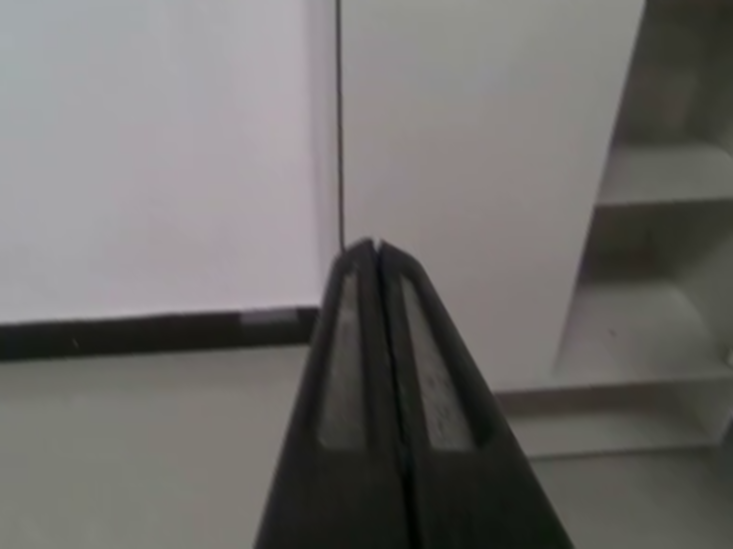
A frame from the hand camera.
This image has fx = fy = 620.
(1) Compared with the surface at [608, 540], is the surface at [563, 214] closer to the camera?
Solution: Yes.
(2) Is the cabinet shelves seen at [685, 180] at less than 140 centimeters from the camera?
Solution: Yes.
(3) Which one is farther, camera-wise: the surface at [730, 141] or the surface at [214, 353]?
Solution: The surface at [214, 353].
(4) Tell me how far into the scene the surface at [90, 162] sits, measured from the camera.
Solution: About 63.8 centimeters.
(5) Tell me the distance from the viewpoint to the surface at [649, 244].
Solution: About 77.0 centimeters.
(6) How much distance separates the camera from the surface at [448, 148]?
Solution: About 45.6 centimeters.
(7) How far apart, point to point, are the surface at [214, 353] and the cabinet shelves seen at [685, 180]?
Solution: About 55.6 centimeters.
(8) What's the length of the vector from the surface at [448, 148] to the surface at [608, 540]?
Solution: About 44.3 centimeters.
